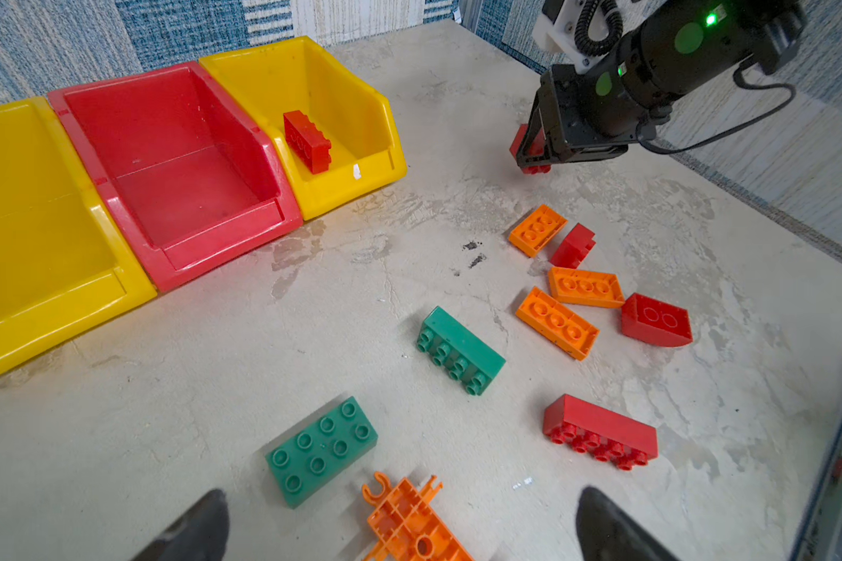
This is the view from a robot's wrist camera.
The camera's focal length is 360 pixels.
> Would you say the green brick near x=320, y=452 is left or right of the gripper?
left
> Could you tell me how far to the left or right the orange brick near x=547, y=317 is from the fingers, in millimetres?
right 131 millimetres
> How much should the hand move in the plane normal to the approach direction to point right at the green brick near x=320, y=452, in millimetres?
left 48 millimetres, down 93 millimetres
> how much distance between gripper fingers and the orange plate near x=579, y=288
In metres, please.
0.298 metres
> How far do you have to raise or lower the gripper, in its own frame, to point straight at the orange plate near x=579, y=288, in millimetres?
down 54 millimetres
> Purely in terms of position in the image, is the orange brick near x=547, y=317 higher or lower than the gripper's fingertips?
higher
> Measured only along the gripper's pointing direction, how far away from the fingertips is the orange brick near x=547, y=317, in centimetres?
20.9 centimetres
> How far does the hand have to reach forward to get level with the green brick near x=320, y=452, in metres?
0.099 metres
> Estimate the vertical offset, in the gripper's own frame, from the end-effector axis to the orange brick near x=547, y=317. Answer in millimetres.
down 66 millimetres
